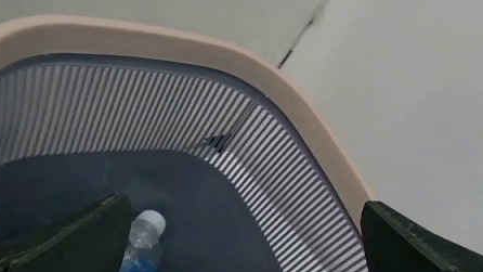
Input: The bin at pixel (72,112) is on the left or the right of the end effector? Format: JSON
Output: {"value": "left"}
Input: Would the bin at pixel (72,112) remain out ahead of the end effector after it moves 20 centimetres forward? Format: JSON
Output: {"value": false}
